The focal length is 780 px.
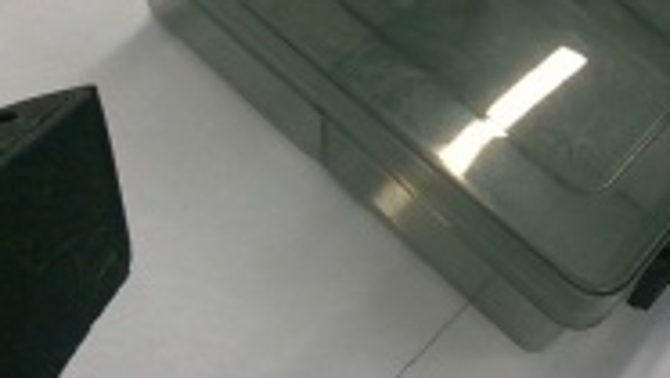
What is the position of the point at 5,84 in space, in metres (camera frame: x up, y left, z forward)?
(0.024, 0.075, 0.193)

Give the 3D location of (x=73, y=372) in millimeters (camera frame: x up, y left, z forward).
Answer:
(-36, 50, 163)

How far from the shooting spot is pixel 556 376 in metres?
0.161

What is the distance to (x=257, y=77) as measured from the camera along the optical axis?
177 mm

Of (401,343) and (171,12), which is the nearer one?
(401,343)

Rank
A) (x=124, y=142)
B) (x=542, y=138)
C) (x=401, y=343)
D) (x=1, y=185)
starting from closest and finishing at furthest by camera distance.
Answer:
(x=1, y=185)
(x=542, y=138)
(x=401, y=343)
(x=124, y=142)

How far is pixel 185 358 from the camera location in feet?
0.538

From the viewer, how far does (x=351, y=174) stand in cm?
17.0

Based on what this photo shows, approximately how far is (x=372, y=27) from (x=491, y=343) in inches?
2.79

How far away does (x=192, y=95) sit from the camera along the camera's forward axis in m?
0.193

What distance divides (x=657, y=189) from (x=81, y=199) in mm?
95

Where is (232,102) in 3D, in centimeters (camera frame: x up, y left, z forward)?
(2.1, 2.4, 19.2)

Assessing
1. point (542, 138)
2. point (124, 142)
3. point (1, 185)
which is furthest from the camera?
point (124, 142)

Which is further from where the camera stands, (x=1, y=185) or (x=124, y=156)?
(x=124, y=156)

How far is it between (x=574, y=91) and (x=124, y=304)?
0.100 m

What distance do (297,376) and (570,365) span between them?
2.27 inches

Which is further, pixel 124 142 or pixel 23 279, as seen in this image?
pixel 124 142

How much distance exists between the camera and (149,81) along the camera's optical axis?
0.195m

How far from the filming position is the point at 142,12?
0.669 ft

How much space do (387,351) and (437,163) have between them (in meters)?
0.048

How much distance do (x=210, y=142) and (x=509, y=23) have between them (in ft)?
0.248

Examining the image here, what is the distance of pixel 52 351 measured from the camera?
0.269ft

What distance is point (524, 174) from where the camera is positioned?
134mm
